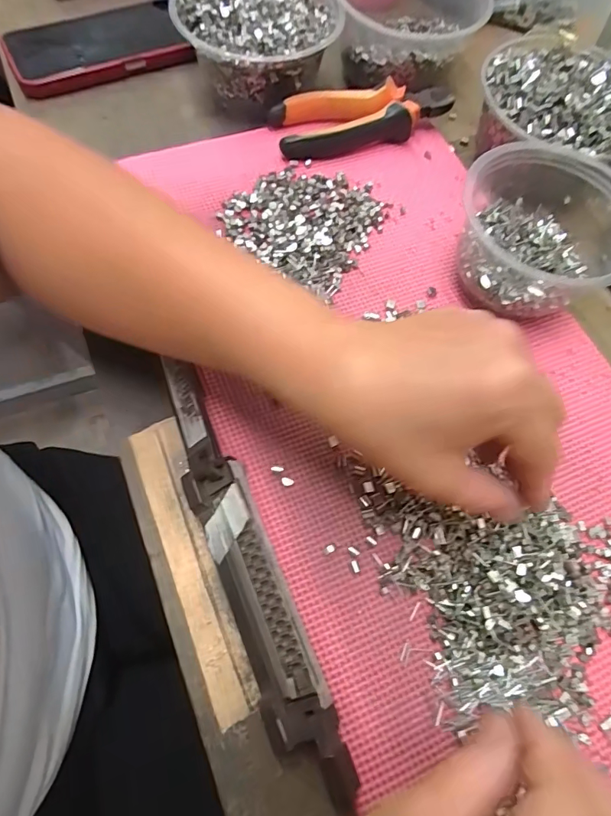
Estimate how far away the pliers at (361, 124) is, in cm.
35.4
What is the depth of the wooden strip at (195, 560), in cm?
25.1
